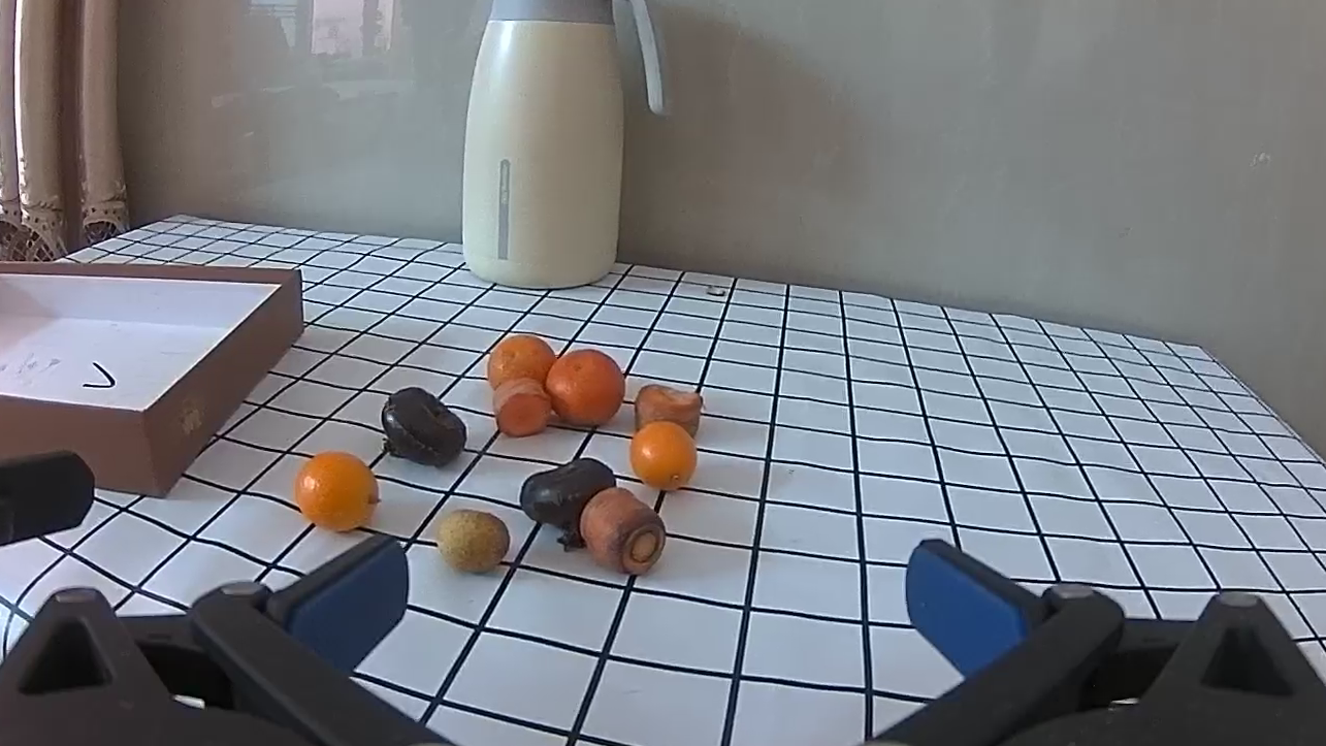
Edge to edge, the dark fruit near (423,432) spans 42 millimeters.
The distance from the cream thermos jug near (544,106) to the dark fruit near (423,432) is 315 millimeters.
